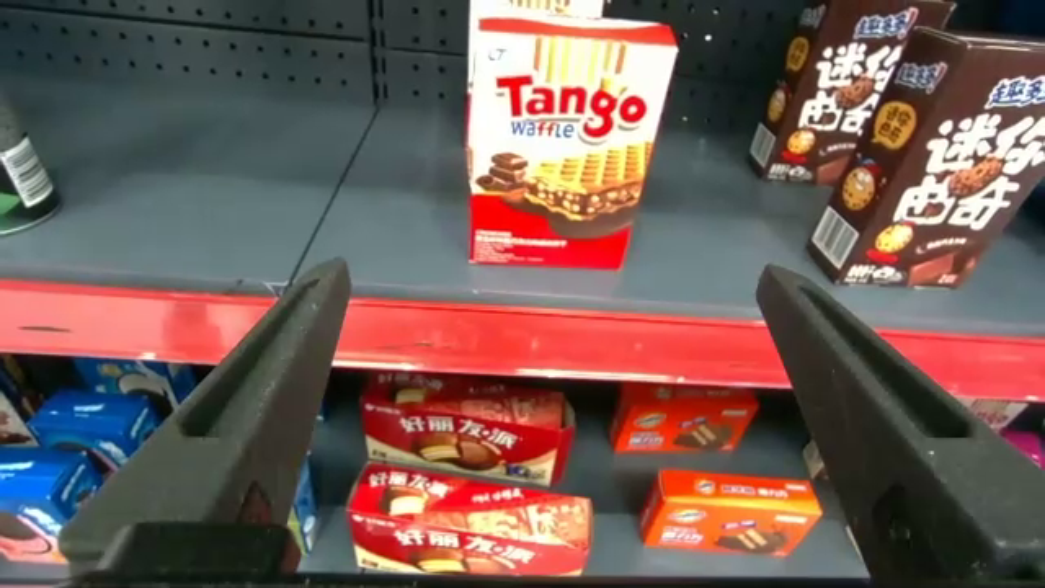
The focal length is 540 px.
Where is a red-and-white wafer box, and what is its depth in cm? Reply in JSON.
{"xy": [562, 139], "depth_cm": 27.9}
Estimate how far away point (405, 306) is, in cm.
29.7
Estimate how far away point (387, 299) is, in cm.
30.1
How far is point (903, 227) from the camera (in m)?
0.328
